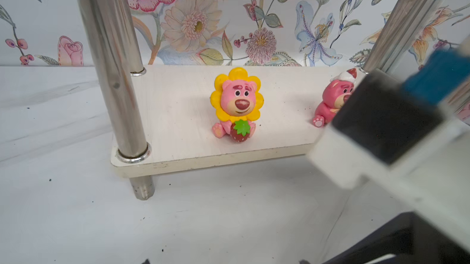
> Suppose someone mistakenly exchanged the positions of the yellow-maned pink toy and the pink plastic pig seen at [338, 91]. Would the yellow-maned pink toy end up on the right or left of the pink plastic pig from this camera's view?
Right
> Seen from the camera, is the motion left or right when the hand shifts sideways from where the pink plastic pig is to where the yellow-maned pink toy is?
Left
